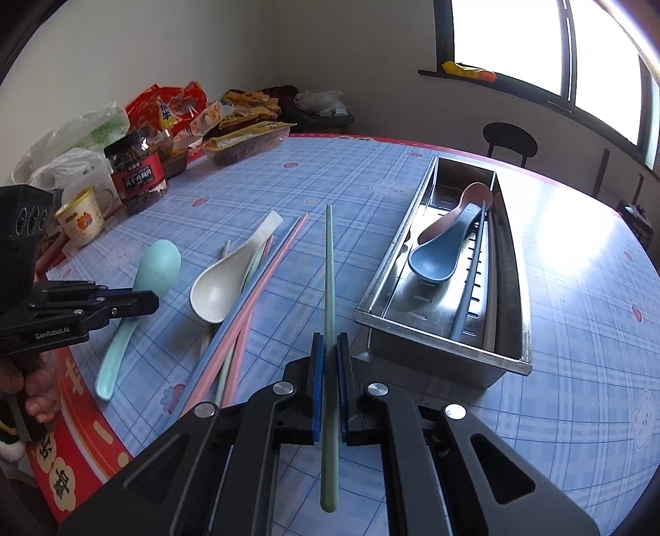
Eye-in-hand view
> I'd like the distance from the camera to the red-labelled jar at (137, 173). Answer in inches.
12.3 inches
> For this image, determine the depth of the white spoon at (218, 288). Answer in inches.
7.2 inches
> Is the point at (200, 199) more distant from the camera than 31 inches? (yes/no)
No
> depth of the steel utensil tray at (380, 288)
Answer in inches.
5.3 inches
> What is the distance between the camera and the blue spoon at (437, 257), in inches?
7.3 inches
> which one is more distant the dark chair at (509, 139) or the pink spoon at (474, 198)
The dark chair
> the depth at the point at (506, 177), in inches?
13.8 inches
